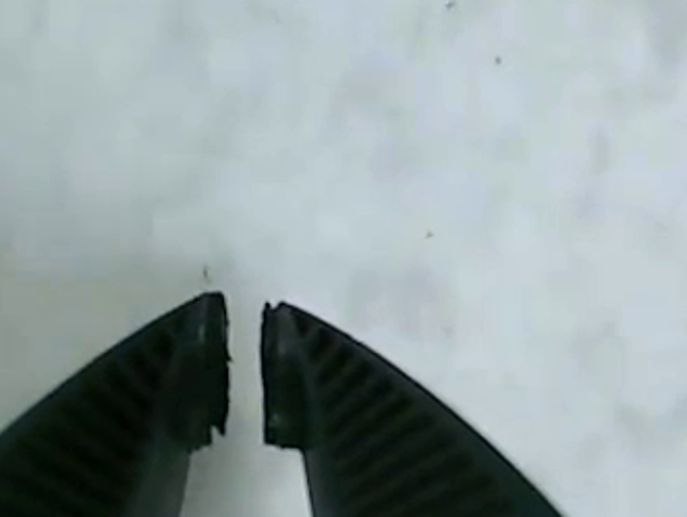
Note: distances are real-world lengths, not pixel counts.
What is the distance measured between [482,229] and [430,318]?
0.050 ft

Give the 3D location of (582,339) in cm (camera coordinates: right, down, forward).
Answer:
(3.5, 1.2, 14.2)

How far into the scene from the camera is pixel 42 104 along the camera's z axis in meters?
0.14

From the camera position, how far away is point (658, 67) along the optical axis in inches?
5.67

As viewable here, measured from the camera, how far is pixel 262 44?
142mm

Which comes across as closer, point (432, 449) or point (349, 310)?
point (432, 449)

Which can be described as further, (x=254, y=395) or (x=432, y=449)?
(x=254, y=395)

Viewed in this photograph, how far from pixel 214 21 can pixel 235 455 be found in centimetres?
6.6

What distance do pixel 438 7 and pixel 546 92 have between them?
21 millimetres

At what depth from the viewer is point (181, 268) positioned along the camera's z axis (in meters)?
0.14

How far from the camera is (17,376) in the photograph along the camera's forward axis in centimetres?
13.9

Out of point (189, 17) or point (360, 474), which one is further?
point (189, 17)

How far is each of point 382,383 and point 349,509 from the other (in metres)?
0.02

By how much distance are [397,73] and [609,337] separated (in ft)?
0.16

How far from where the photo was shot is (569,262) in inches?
5.60

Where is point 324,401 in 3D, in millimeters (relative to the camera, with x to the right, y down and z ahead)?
(-2, 17, 111)

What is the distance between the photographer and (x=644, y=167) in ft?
0.47

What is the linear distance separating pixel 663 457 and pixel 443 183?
5.0 centimetres

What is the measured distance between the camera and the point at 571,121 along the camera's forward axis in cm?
14.3

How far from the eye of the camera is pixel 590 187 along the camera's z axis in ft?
0.47

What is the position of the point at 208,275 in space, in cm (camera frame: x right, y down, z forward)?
(-2.0, 0.3, 14.1)
